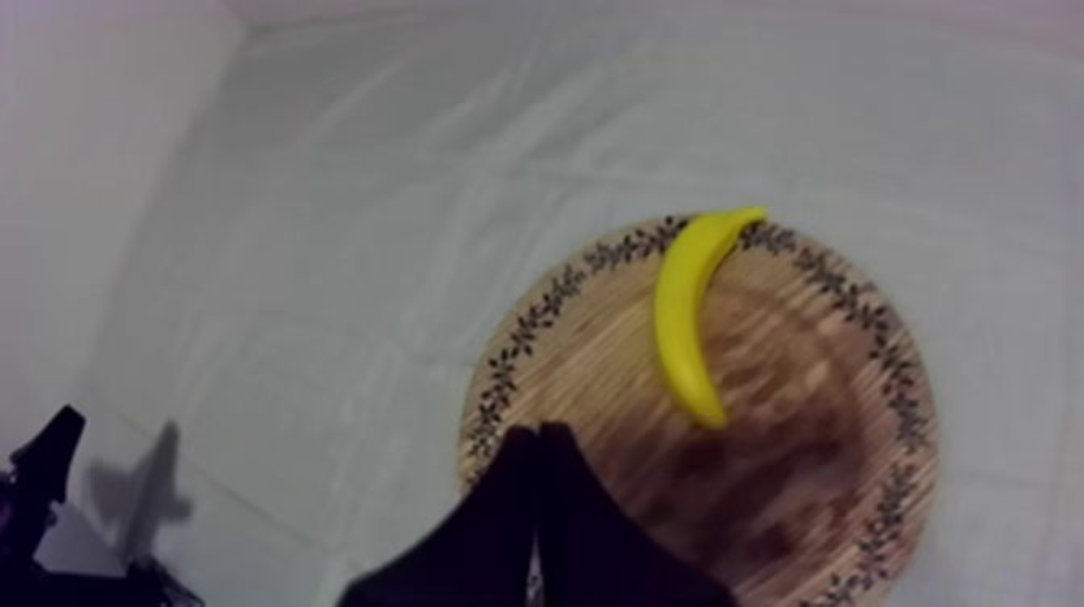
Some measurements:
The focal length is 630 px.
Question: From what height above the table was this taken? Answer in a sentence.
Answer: The camera is at 0.391 m.

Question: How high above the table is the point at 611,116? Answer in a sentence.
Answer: It's 0.000 m up.

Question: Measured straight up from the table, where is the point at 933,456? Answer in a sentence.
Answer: It's 0.015 m up.

